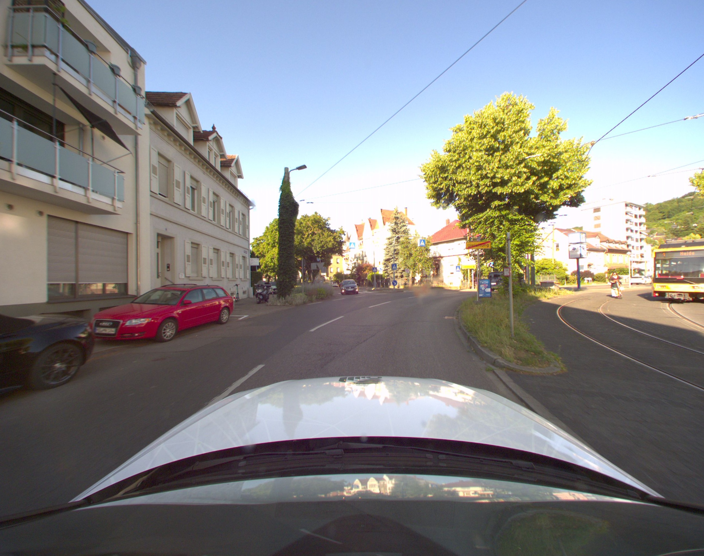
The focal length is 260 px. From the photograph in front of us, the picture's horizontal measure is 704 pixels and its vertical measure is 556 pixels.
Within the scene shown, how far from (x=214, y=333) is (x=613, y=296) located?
996 inches

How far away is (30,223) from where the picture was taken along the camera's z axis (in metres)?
6.81

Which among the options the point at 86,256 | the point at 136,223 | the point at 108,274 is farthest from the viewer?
the point at 136,223

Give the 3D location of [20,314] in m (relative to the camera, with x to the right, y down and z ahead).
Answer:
(-4.88, 0.54, 3.83)

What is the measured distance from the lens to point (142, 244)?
34.8ft

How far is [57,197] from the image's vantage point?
6875 millimetres

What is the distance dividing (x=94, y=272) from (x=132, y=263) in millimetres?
1430

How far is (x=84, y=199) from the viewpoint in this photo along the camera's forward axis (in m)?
7.23

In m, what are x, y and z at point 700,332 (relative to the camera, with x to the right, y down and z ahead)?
(8.82, 1.43, 6.75)

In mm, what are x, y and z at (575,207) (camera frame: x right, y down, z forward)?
(14699, -4619, 17720)

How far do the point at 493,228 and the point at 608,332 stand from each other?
30.1ft

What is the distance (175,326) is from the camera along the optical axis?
746 centimetres

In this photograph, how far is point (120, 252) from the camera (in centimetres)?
977

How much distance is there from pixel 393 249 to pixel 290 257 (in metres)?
31.6

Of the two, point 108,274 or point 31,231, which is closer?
point 31,231

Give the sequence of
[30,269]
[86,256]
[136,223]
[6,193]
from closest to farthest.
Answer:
[6,193] < [30,269] < [86,256] < [136,223]

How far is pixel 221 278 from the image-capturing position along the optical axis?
705 inches

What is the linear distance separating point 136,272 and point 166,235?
2.93m

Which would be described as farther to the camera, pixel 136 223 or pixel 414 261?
pixel 414 261

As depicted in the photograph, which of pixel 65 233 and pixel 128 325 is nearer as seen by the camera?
pixel 128 325

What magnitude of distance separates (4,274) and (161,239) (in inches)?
263

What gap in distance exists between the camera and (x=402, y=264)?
1656 inches

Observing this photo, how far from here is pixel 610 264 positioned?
199 ft
